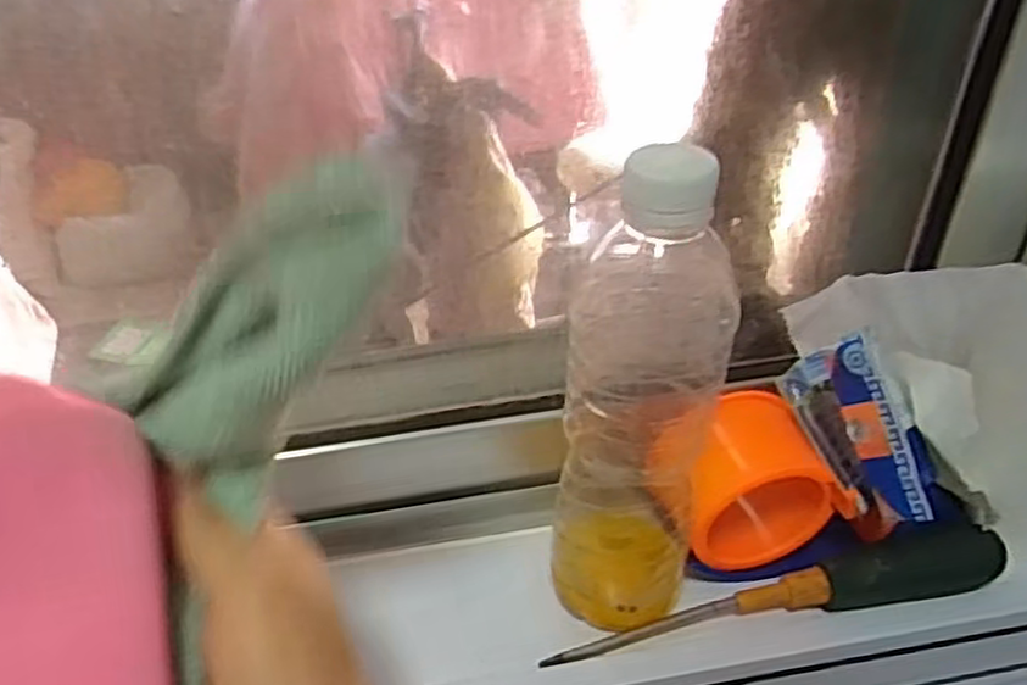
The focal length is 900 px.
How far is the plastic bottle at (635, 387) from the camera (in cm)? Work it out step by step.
Edge pixels: (691, 141), (587, 625)
Real size across the view ≈ 21.4 cm
Size in pixels = sqrt((691 - 587)^2 + (625 - 141)^2) = 495 px
Distance from the camera = focal length * real size / size in pixels = 900 * 21.4 / 495 = 38.9 cm
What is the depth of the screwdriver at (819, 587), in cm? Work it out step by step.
Edge pixels: (542, 659), (995, 578)
Real size across the view ≈ 21.8 cm
Size in pixels = sqrt((995 - 542)^2 + (659 - 578)^2) = 460 px
Distance from the camera = focal length * real size / size in pixels = 900 * 21.8 / 460 = 42.7 cm
